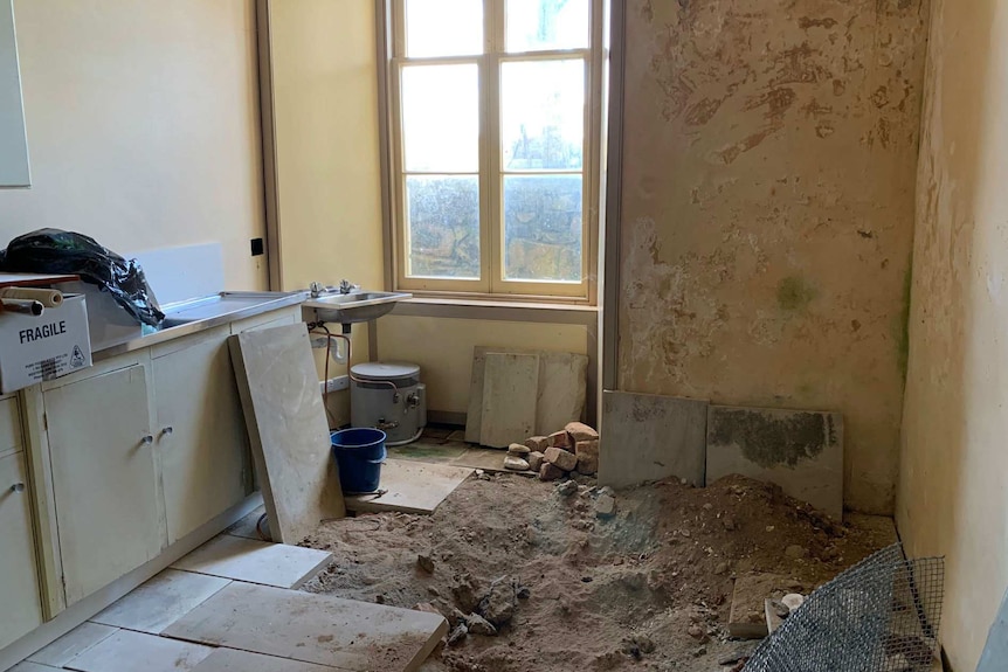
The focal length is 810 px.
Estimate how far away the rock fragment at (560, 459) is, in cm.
392.4
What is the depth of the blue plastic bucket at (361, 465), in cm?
371.1
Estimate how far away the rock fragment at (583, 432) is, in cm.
405.5
